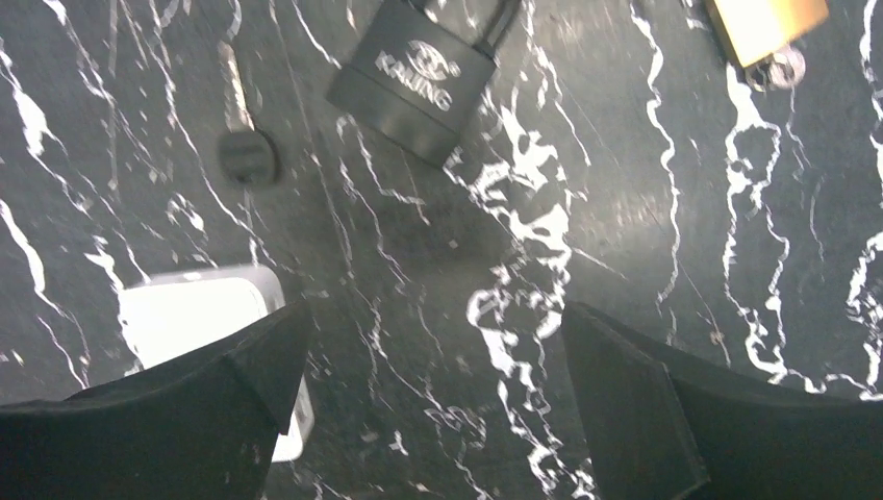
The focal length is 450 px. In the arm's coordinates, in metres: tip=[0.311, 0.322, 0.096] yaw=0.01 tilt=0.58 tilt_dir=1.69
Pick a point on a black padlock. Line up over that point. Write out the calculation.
Black padlock: at (409, 85)
Going straight down, the gripper lands at: (435, 244)
Gap right in the picture ≈ -0.007 m
Gap up in the picture ≈ 0.071 m
Picture right, in the arm's axes = (cos(yaw), sin(yaw)) = (cos(0.01), sin(0.01)) = (1.000, 0.010)
Picture up, in the arm's axes = (-sin(yaw), cos(yaw)) = (-0.010, 1.000)
Move = gap right × picture right + gap up × picture up = -0.007 × (1.000, 0.010) + 0.071 × (-0.010, 1.000) = (-0.008, 0.071) m
Goal = tip + move = (0.311, 0.322) + (-0.008, 0.071) = (0.303, 0.393) m
Length of the move = √((-0.008)² + 0.071²) = 0.071 m
Lined up to begin with (within 0.02 m)? 0.071 ≥ 0.02, so no
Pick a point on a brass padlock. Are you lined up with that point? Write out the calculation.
Brass padlock: at (758, 25)
Going straight down, the gripper lands at: (435, 244)
Gap right in the picture ≈ 0.131 m
Gap up in the picture ≈ 0.095 m
Picture right, in the arm's axes = (cos(yaw), sin(yaw)) = (cos(0.01), sin(0.01)) = (1.000, 0.010)
Picture up, in the arm's axes = (-sin(yaw), cos(yaw)) = (-0.010, 1.000)
Move = gap right × picture right + gap up × picture up = 0.131 × (1.000, 0.010) + 0.095 × (-0.010, 1.000) = (0.130, 0.096) m
Goal = tip + move = (0.311, 0.322) + (0.130, 0.096) = (0.441, 0.418) m
Length of the move = √(0.130² + 0.096²) = 0.162 m
Lined up (within 0.02 m)? 0.162 ≥ 0.02, so no
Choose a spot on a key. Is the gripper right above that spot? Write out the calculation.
Key: at (247, 151)
Going straight down, the gripper lands at: (435, 244)
Gap right in the picture ≈ -0.088 m
Gap up in the picture ≈ 0.045 m
Picture right, in the arm's axes = (cos(yaw), sin(yaw)) = (cos(0.01), sin(0.01)) = (1.000, 0.010)
Picture up, in the arm's axes = (-sin(yaw), cos(yaw)) = (-0.010, 1.000)
Move = gap right × picture right + gap up × picture up = -0.088 × (1.000, 0.010) + 0.045 × (-0.010, 1.000) = (-0.088, 0.044) m
Goal = tip + move = (0.311, 0.322) + (-0.088, 0.044) = (0.223, 0.366) m
Length of the move = √((-0.088)² + 0.044²) = 0.098 m
Lined up (within 0.02 m)? 0.098 ≥ 0.02, so no
